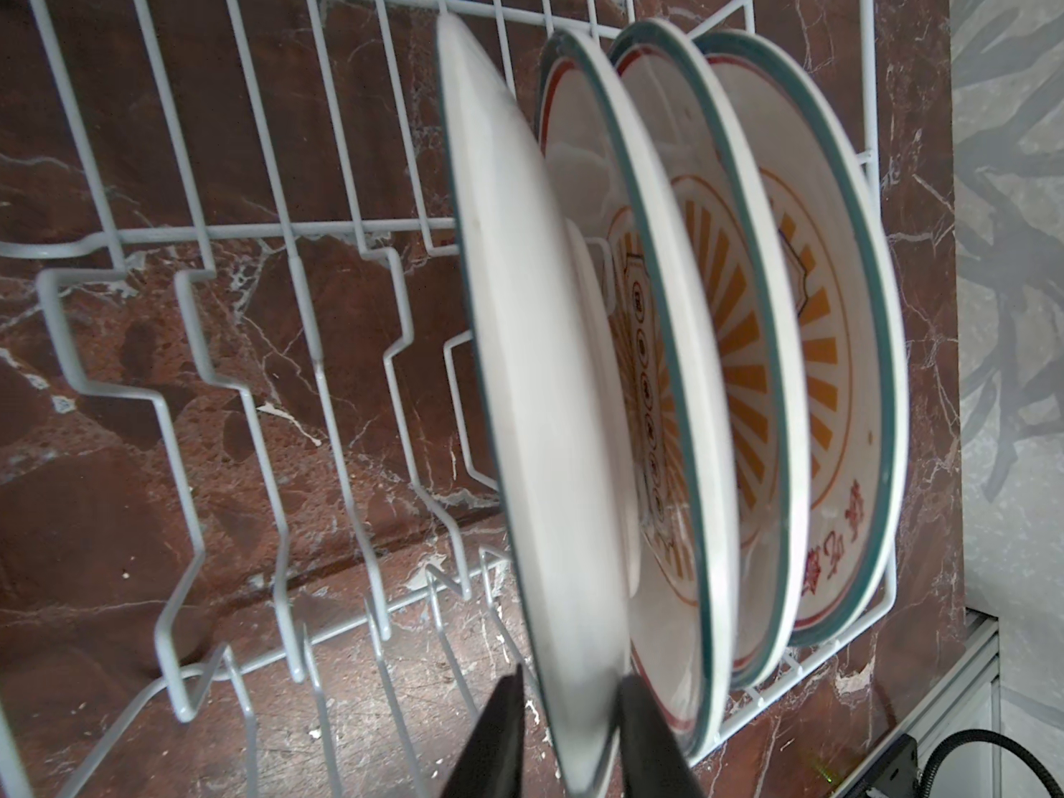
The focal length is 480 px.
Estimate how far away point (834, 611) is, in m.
0.116
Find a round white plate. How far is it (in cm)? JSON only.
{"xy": [691, 403], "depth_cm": 7.2}
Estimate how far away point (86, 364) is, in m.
0.172
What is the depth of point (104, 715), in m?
0.182
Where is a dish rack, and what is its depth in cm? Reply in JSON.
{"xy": [227, 667], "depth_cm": 19.3}
